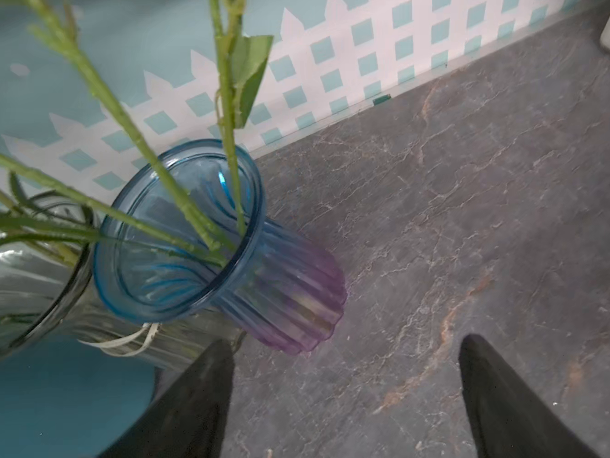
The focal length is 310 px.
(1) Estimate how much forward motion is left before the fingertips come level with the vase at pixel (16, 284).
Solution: Approx. 8.9 cm
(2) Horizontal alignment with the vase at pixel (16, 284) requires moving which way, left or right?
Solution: Left
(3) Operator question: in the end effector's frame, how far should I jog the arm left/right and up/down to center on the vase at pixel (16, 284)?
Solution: 21.5 cm left; 5.8 cm down
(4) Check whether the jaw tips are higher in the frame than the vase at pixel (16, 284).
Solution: No
